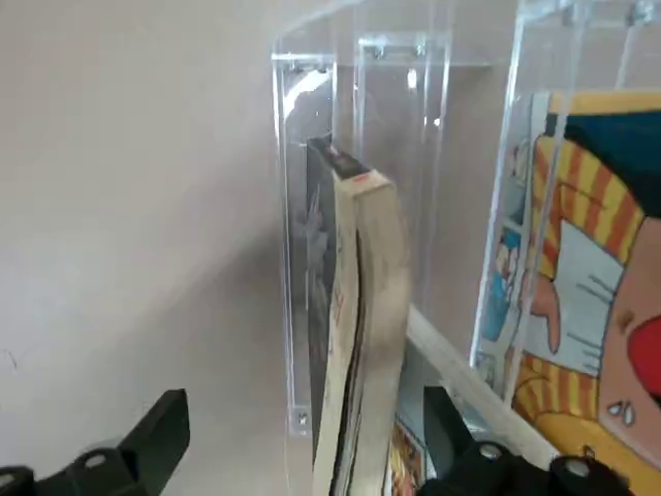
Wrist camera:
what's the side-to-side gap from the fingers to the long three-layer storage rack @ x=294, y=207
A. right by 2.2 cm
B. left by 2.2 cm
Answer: B. left by 2.2 cm
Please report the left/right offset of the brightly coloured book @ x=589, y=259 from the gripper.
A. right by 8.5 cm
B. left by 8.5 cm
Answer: A. right by 8.5 cm
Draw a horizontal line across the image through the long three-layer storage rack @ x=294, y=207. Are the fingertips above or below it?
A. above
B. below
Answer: B. below
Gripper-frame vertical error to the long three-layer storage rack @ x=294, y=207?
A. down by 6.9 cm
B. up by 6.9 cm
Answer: B. up by 6.9 cm
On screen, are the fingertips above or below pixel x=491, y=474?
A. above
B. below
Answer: A. above
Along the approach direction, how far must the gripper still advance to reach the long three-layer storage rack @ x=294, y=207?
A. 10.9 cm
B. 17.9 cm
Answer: B. 17.9 cm
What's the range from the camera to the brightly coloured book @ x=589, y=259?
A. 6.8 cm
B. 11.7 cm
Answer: B. 11.7 cm
